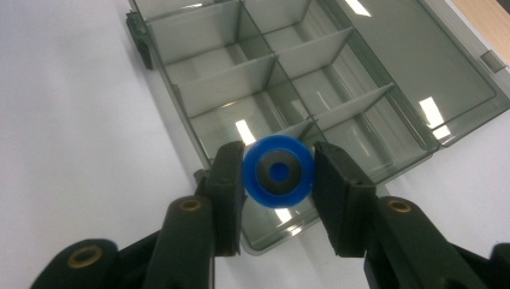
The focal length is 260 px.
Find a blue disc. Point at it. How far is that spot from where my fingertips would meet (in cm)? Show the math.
Where the fingertips would meet: pixel (274, 164), depth ≈ 11.2 cm
Blue disc: pixel (277, 148), depth ≈ 8.7 cm
Ahead = object depth - fingertip depth = 8.7 - 11.2 = -2.5 cm
Right of the fingertips ≈ -0.1 cm
Down from the fingertips ≈ -0.7 cm
Distance = √(ahead² + right² + down²) = √((-2.5)² + (-0.1)² + (-0.7)²) = 2.6 cm
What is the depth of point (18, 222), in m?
0.148
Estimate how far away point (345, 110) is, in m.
0.166
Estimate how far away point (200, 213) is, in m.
0.064
